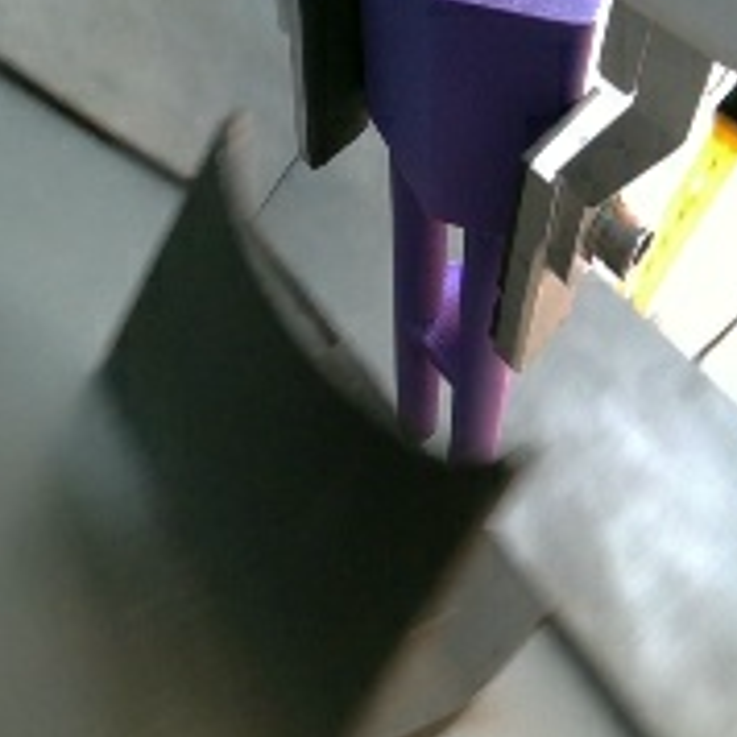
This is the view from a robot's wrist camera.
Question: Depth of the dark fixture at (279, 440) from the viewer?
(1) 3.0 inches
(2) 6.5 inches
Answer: (2)

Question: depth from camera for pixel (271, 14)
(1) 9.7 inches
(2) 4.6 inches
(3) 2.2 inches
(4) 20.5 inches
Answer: (4)

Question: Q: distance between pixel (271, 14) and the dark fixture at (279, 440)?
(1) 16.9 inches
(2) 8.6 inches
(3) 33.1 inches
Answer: (1)

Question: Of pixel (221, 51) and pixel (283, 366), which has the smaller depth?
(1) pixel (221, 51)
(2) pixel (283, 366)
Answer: (2)

